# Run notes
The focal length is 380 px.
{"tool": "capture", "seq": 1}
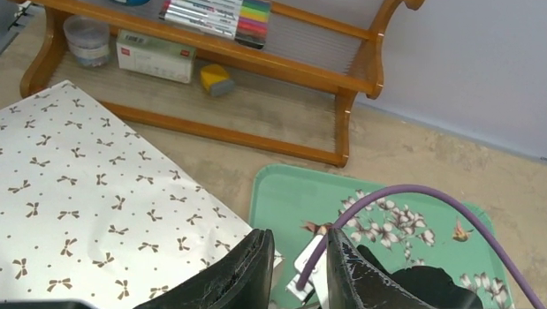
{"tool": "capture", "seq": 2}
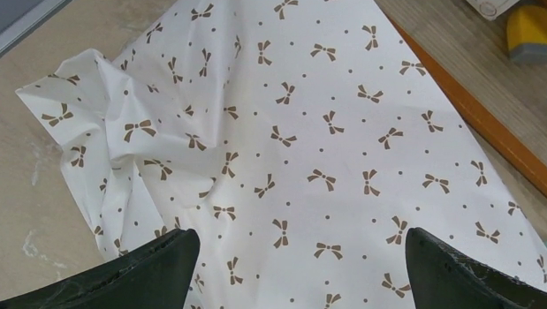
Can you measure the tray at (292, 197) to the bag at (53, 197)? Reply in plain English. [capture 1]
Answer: Roughly 32.4 cm in a straight line.
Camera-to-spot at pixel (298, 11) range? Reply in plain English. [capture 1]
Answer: Roughly 62.2 cm from the viewpoint.
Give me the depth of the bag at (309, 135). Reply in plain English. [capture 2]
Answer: It's about 25.1 cm away.
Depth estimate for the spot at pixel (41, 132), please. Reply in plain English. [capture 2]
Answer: Somewhere near 29.8 cm.
